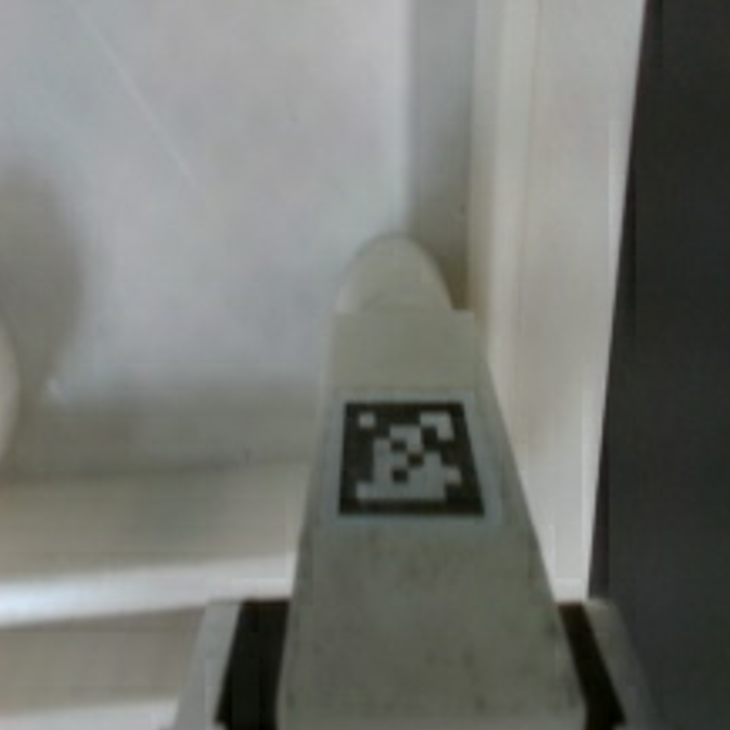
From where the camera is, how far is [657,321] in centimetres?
14.5

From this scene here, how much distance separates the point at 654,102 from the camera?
0.132 m

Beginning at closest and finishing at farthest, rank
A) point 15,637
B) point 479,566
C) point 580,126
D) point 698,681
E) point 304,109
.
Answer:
point 479,566 < point 580,126 < point 304,109 < point 15,637 < point 698,681

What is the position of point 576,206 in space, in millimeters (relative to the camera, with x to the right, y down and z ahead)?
(43, -18, 108)

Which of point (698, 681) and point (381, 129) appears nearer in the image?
point (381, 129)

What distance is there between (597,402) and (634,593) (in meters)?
0.067

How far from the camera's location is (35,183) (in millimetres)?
127

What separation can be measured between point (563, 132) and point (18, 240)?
0.126 m

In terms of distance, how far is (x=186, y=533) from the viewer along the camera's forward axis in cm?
13.0

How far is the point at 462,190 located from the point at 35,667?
13.1 centimetres

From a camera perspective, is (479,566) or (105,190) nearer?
(479,566)

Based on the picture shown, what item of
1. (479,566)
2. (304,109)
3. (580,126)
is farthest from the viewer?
(304,109)

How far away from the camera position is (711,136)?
0.442 ft

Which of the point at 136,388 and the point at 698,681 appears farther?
the point at 698,681

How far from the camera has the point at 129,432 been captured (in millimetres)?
141

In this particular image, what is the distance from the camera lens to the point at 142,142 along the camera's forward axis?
126 millimetres

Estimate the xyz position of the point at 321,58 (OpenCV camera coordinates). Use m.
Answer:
(-0.010, -0.040, 0.123)

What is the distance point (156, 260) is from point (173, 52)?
0.094 feet

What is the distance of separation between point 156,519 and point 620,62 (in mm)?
119

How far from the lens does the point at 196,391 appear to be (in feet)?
0.458

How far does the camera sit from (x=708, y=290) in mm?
144

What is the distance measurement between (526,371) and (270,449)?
0.223 ft

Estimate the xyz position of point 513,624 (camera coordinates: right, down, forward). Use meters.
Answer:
(0.017, 0.017, 0.062)
